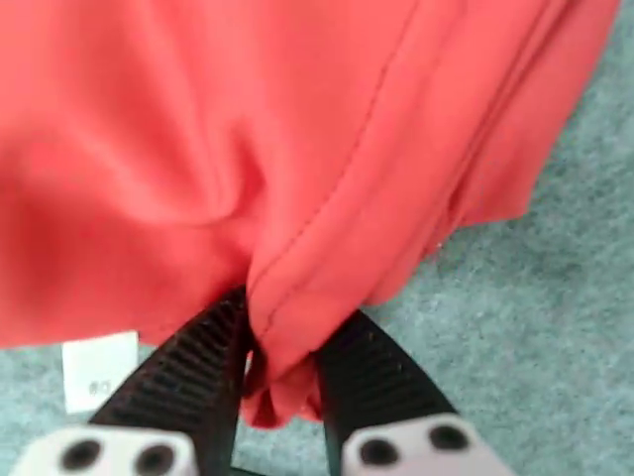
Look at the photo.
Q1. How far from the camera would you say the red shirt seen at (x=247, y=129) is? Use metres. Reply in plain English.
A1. The red shirt seen at (x=247, y=129) sits about 0.099 meters away.

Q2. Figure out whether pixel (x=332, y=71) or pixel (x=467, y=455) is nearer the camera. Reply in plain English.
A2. pixel (x=467, y=455)

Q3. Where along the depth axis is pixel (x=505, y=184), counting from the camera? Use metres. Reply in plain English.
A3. Approximately 0.106 meters.

